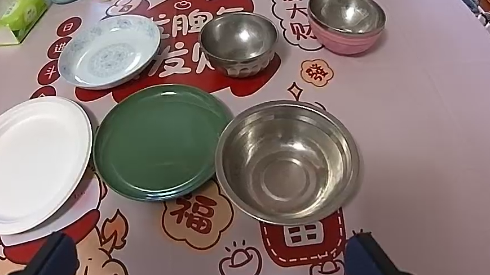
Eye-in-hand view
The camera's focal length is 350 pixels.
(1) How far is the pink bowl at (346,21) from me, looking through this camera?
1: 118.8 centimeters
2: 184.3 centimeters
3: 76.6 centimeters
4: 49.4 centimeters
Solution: 4
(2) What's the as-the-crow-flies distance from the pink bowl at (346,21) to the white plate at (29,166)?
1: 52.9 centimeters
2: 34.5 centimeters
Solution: 1
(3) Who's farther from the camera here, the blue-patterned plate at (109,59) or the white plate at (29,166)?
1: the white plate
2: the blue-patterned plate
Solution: 2
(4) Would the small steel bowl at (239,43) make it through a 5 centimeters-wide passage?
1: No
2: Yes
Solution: 1
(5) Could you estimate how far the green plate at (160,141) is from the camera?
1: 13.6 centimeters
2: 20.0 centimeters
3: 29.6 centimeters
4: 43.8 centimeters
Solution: 4
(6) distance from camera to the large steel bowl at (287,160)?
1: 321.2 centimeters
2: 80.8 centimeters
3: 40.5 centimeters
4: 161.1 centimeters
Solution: 3
